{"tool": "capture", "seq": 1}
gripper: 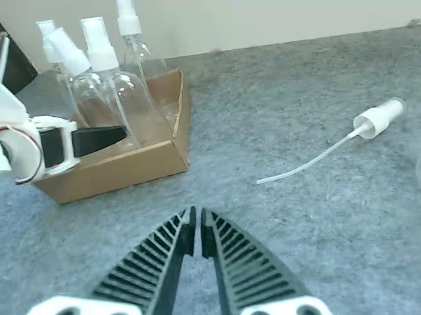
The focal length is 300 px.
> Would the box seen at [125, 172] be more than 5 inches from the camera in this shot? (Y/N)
Y
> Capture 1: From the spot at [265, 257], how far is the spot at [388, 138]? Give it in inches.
8.0
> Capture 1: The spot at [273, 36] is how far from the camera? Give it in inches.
16.6
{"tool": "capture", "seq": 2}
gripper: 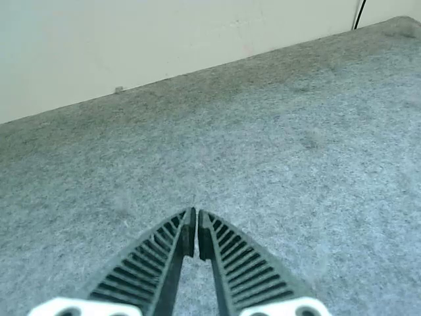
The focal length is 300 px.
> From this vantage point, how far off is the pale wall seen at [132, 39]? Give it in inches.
15.2
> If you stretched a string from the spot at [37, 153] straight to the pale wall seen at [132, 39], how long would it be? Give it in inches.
7.2
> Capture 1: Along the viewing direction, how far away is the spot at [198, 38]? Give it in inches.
18.3
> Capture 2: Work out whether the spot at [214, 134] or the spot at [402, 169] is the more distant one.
spot at [214, 134]
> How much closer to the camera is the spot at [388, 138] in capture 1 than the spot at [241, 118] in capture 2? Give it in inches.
3.5
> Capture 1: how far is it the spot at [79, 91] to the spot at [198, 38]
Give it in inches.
8.2
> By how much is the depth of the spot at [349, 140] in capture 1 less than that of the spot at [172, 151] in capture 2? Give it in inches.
2.0
